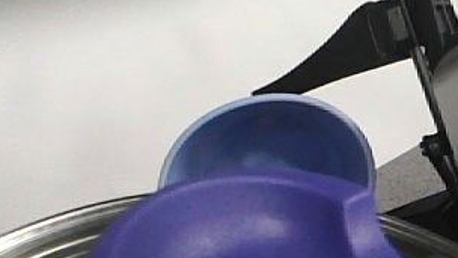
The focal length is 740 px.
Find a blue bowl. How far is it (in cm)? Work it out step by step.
Location: (270, 130)
Endpoints: (177, 139), (367, 141)
Apparent span = √((367 − 177)² + (141 − 139)²) = 190 px
Actual span ≈ 8.0 cm
Distance from the camera = focal length × actual span ÷ apparent span = 740 × 8.0 ÷ 190 = 31.2 cm
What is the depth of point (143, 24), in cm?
49.8
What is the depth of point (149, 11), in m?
0.499
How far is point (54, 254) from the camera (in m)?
0.178
